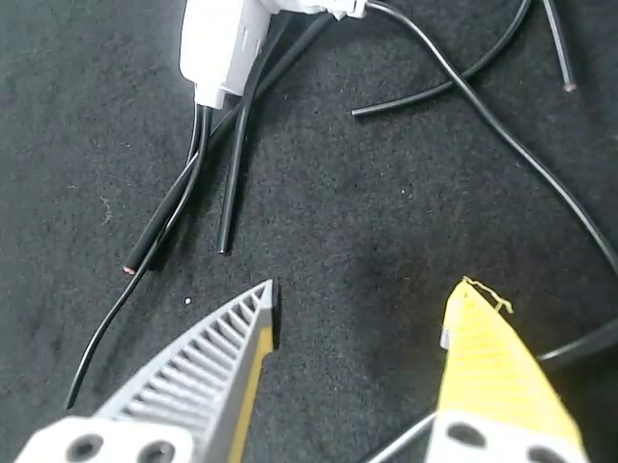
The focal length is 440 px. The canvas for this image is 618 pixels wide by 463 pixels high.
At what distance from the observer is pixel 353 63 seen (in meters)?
0.162

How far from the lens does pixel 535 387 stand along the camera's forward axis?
0.272 ft

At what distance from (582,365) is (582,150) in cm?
6.1

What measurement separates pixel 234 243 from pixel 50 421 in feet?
0.372

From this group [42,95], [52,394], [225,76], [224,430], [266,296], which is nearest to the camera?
[224,430]

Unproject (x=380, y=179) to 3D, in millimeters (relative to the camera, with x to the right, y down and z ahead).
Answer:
(28, -16, 151)

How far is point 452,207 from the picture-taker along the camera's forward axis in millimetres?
140

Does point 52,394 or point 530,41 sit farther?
point 52,394

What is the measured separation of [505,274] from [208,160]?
116 millimetres

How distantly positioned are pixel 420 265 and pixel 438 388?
0.037 m

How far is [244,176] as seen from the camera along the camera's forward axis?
0.172 metres

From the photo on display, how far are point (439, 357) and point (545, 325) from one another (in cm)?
3.1

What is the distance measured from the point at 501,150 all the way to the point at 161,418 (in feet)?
0.395

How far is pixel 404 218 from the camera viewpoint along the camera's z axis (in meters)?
0.146

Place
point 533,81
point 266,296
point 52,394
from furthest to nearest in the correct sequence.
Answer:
point 52,394
point 533,81
point 266,296

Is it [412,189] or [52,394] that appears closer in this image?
[412,189]

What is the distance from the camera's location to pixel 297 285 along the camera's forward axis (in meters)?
0.156

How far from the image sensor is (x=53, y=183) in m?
0.212

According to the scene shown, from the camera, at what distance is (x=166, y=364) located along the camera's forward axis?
9.3 centimetres

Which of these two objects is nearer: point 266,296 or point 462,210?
point 266,296

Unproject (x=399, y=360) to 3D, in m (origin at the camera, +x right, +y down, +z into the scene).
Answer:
(0.032, 0.042, 0.139)

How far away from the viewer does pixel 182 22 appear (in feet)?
0.651

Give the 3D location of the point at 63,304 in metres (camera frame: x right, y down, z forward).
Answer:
(-0.105, 0.035, 0.197)
